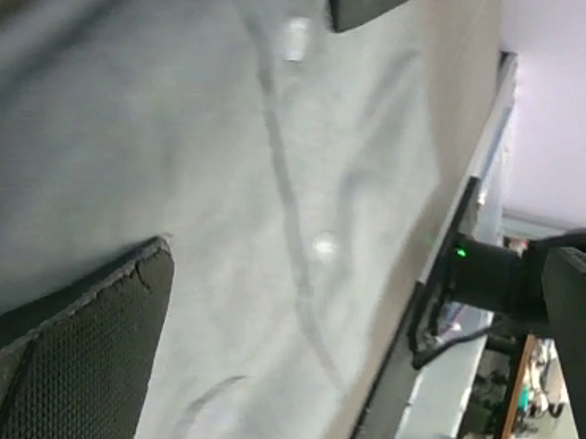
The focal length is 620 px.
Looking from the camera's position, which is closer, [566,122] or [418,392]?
[418,392]

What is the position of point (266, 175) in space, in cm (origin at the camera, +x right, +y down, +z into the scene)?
(-0.8, -1.4, 19.4)

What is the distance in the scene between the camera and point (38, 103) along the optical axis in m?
0.124

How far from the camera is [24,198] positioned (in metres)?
0.120

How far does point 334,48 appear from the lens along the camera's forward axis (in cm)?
21.1

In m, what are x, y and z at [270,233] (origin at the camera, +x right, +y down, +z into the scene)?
(-0.007, 0.004, 0.205)

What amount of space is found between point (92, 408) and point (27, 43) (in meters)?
0.073

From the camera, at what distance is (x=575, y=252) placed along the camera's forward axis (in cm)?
13.0

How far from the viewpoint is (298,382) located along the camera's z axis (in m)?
0.254

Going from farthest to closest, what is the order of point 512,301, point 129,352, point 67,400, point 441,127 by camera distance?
point 512,301 > point 441,127 > point 129,352 > point 67,400

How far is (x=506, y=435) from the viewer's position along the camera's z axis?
2838mm

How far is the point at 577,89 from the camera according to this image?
735mm

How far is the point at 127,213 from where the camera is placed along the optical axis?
14.1cm

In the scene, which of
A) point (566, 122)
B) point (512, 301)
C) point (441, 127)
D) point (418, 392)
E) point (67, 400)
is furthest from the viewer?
point (566, 122)

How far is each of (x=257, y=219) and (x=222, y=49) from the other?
0.059 meters

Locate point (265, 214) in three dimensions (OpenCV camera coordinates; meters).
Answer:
(-0.008, -0.002, 0.199)

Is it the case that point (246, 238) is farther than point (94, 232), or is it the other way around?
point (246, 238)

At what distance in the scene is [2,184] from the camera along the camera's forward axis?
4.66 inches

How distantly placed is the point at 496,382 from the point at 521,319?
2.847m

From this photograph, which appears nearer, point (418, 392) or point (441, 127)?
point (441, 127)

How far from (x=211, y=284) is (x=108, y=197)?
0.054 metres

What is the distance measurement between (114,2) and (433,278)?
1.473ft

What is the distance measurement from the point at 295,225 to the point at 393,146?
10.5cm
